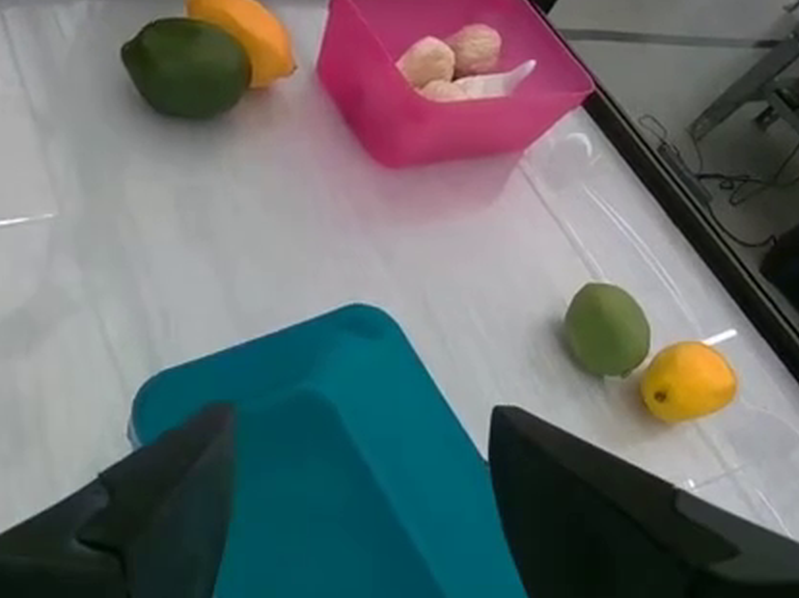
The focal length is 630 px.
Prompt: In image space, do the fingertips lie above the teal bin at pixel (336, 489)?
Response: yes

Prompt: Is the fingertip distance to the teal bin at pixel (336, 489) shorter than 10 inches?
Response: yes

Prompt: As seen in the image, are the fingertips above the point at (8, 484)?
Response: yes

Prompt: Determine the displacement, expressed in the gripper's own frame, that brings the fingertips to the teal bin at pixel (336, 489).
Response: right 0.1 inches, then down 5.0 inches, then forward 6.3 inches

